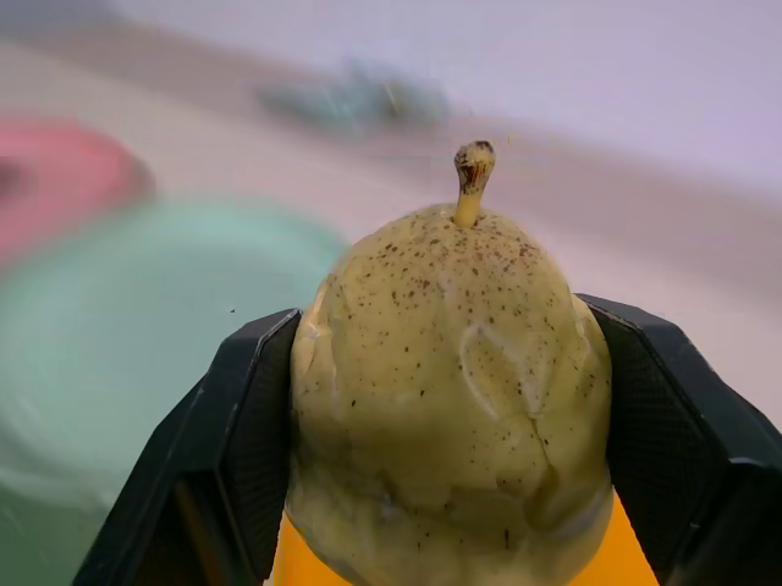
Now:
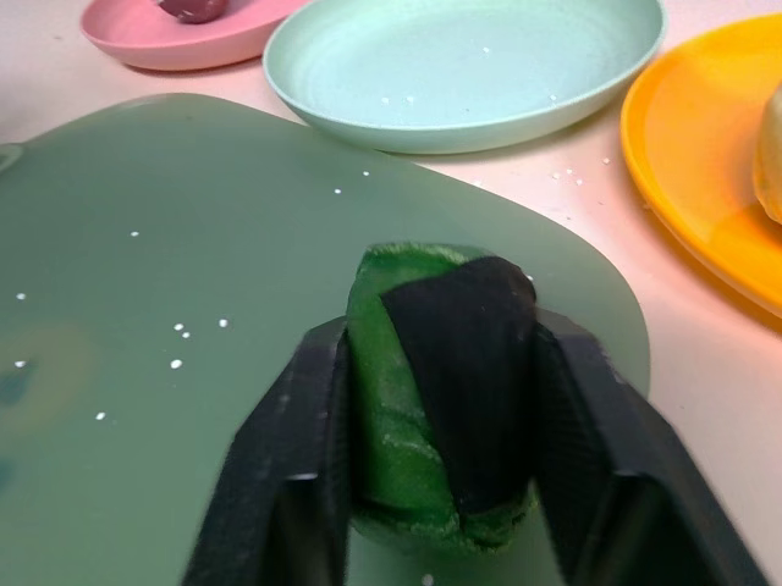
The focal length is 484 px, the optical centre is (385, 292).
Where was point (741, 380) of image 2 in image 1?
out of view
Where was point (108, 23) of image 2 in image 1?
out of view
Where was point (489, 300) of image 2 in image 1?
moved
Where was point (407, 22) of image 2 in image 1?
[175, 263]
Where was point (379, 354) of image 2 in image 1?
moved
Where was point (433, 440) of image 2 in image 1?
moved
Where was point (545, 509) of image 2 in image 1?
on the gripper
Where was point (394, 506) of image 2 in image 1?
moved
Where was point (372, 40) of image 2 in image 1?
[131, 282]
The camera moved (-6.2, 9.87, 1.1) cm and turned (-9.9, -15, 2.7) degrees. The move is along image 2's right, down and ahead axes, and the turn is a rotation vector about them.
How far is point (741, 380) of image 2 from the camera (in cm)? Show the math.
Match in image 1: out of view, so can't triangulate
Estimated depth ≈ 12.7 cm
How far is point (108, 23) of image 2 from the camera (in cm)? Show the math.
Match in image 1: out of view, so can't triangulate
Estimated depth ≈ 35.5 cm
